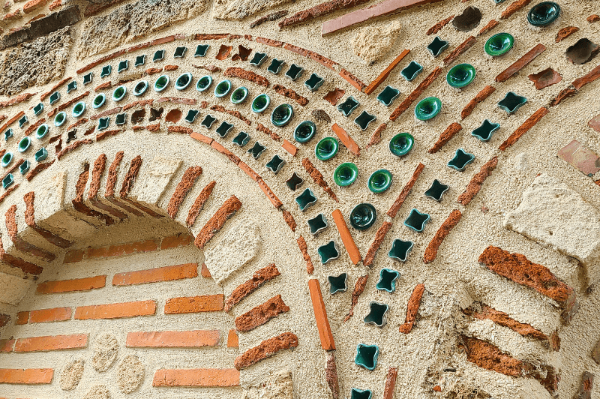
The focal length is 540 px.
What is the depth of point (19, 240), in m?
1.979
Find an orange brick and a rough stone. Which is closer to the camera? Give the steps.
Orange brick: at (173, 339), depth ≈ 175.9 cm
Rough stone: at (233, 250), depth ≈ 156.9 cm
Comparison: 156.9 < 175.9
Closer to the camera: rough stone
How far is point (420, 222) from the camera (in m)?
1.408
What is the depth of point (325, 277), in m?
1.458
